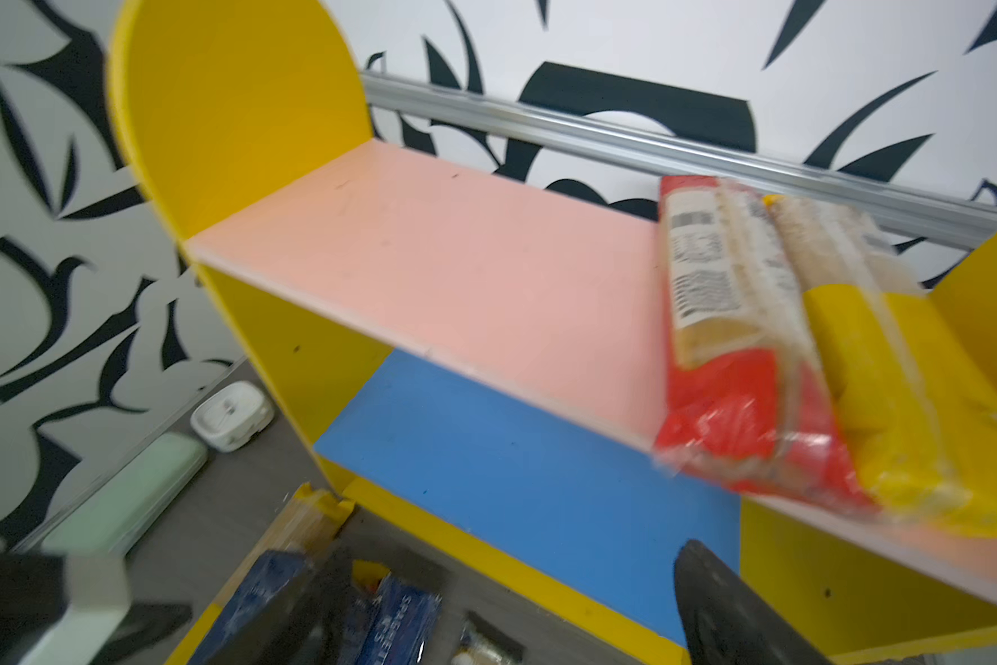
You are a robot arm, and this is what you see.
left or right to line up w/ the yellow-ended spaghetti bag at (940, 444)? right
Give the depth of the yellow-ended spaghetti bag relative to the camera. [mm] approx. 155mm
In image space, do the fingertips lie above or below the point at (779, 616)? above
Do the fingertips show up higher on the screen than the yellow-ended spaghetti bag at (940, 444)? no
